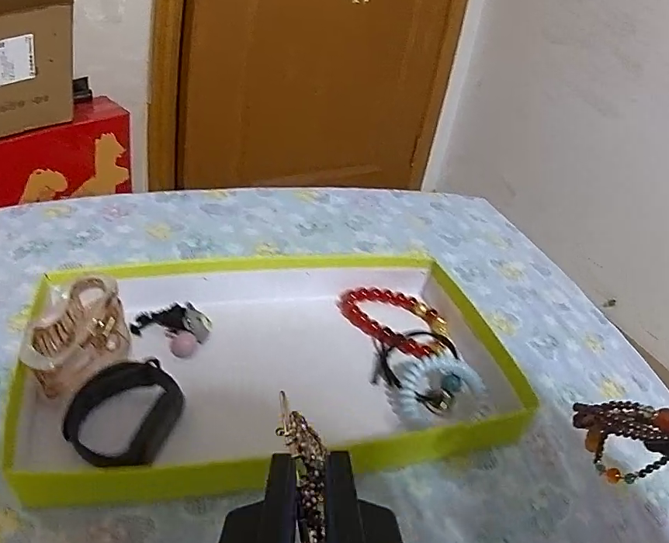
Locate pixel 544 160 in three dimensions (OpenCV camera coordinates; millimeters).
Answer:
(599, -332, 1258)

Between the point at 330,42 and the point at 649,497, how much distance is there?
3.570ft

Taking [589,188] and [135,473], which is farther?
[589,188]

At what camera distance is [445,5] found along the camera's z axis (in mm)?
1202

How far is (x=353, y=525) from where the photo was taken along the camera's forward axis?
0.085m

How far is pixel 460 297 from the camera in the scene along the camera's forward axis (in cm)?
32.4

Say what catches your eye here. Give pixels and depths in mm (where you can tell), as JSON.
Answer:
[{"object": "red bead bracelet", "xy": [381, 302]}, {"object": "beads", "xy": [625, 423], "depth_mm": 139}, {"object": "sparkly rhinestone bracelet", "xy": [303, 434]}, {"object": "pale blue coil tie", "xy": [439, 392]}, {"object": "small charm", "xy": [183, 326], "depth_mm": 274}, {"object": "green tray", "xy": [237, 485], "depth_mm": 197}]

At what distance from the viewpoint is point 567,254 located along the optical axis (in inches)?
49.97

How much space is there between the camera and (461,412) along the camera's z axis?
0.269 metres

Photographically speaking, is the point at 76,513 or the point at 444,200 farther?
the point at 444,200

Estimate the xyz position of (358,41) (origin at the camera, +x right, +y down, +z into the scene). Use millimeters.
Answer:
(65, -581, 1102)

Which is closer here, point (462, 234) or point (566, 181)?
point (462, 234)

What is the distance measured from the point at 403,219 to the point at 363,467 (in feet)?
1.000

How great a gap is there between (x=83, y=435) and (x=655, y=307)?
1.313 metres

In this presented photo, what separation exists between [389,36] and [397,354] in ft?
3.577

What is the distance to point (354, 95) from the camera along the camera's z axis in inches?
46.90

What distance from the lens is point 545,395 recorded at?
300mm

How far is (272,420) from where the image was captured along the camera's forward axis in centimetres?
24.2
